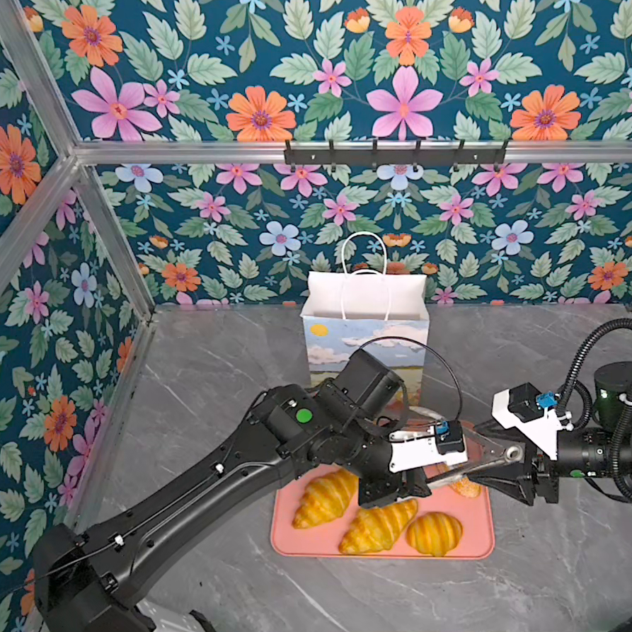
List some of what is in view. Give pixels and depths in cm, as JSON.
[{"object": "round striped bun", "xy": [435, 533], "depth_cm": 84.5}]
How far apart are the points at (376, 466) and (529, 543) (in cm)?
43.2
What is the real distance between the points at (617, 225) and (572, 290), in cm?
18.9
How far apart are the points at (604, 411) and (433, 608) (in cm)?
46.2
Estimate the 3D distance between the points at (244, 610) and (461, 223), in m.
0.834
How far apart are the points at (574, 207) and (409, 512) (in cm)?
69.3
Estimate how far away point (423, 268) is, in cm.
118.3
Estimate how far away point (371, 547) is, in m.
0.853
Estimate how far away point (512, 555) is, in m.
0.872
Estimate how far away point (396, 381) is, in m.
0.575
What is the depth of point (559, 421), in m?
0.560
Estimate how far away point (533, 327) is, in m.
1.196
